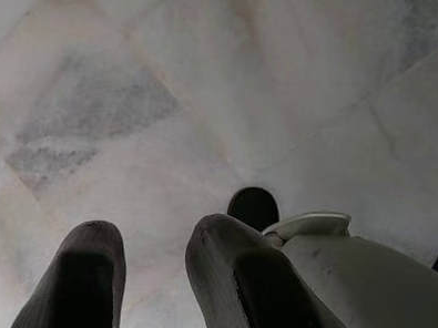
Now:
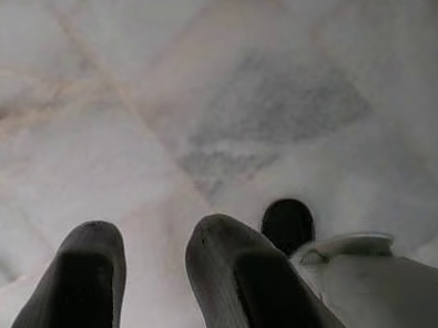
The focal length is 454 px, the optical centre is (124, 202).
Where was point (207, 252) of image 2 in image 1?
on the gripper
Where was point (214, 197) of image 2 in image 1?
[39, 192]
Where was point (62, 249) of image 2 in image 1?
on the gripper
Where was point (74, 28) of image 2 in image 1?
out of view
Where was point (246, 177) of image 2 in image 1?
[68, 172]
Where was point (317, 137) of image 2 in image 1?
[131, 133]
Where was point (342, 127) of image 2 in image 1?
[153, 123]
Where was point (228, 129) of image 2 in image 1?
[51, 126]
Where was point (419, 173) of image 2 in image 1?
[222, 165]
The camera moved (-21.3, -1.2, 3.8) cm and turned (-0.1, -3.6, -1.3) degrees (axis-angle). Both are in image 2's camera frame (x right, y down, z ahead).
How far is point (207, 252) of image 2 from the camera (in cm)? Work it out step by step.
In image 1: it moves with the camera, so can't triangulate
Estimated depth ≈ 8.8 cm
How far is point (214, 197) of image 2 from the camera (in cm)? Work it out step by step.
In image 1: (39, 192)
Lens distortion: small
With the camera's turn undone = (39, 192) rotated by (0.1, 3.6, 1.3) degrees = (68, 190)
Parallax in x = 68 - 214 = -146 px
Pixels from centre = 68 - 124 = -56 px
Depth = (focal length * move right - pixels from centre * move ahead) / parallax = (454 * (-21.3) - (-56) * 3.8) / (-146) = (-9670.2 - (-212.8)) / (-146) = -9457.4 / (-146) = 64.8 cm
